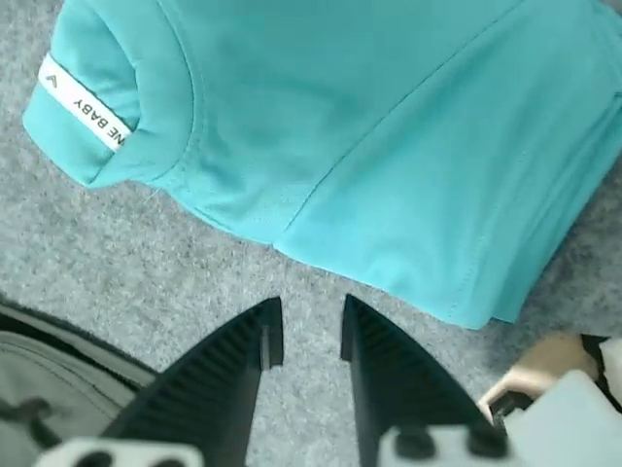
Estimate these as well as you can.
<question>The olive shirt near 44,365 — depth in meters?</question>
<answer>0.223</answer>
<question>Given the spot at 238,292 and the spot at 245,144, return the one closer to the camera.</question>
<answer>spot at 245,144</answer>
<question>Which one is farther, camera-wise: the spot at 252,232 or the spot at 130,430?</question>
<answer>spot at 252,232</answer>
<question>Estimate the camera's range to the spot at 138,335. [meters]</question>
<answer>0.218</answer>
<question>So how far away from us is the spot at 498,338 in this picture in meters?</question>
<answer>0.198</answer>
